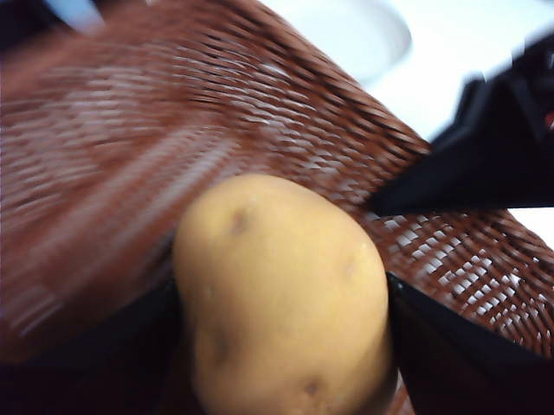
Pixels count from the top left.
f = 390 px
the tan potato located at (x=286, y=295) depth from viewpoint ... 3.6 in
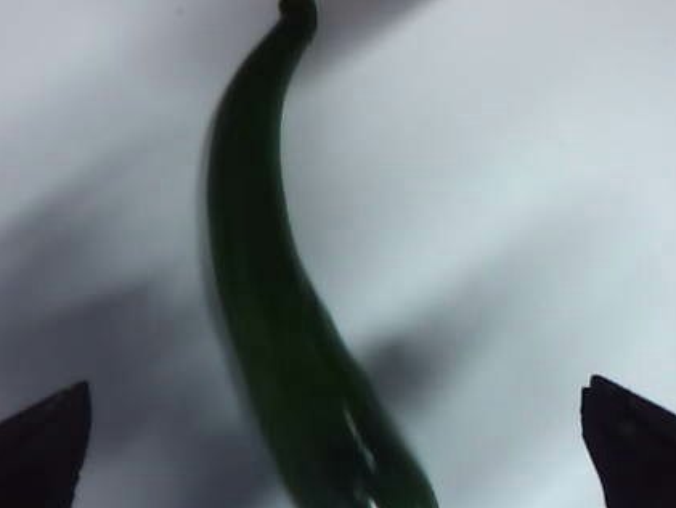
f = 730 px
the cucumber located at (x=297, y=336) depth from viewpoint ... 7.0 in
